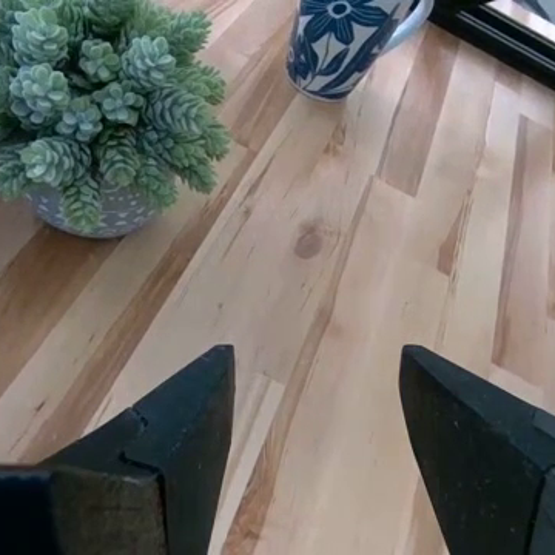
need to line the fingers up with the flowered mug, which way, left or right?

Right, I think.

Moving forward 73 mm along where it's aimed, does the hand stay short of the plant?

Yes.

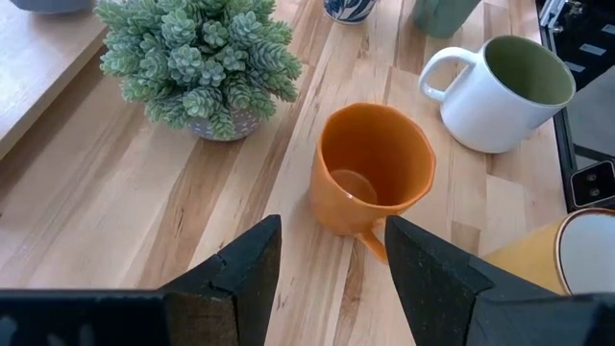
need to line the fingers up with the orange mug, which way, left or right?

Right, I think.

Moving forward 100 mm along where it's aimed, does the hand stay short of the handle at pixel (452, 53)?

Yes.

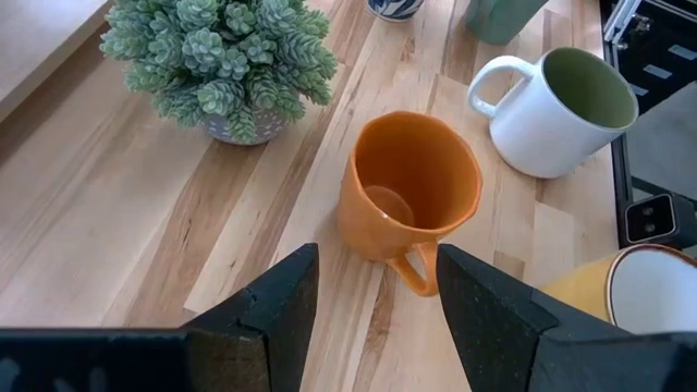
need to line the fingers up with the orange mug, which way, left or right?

Right, I think.

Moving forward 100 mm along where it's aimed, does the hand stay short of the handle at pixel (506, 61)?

Yes.

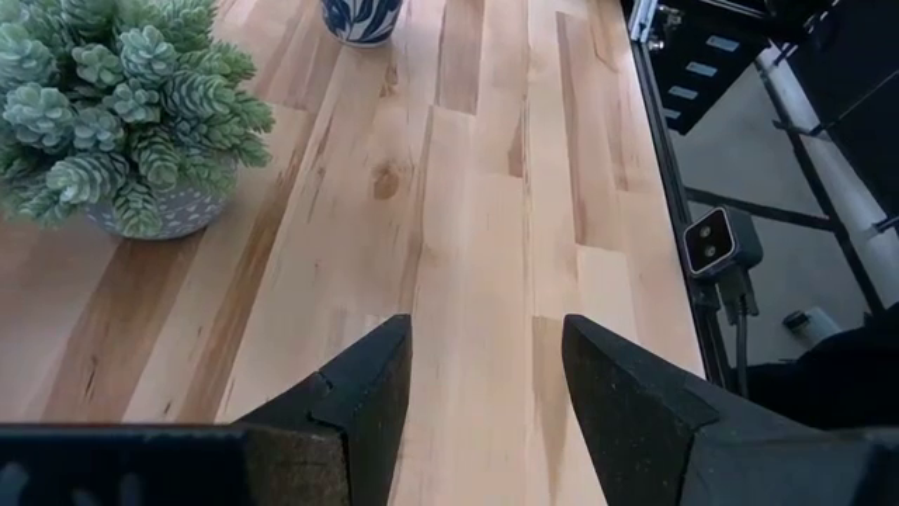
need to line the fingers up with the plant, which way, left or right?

Left, I think.

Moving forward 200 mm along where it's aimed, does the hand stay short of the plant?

No.

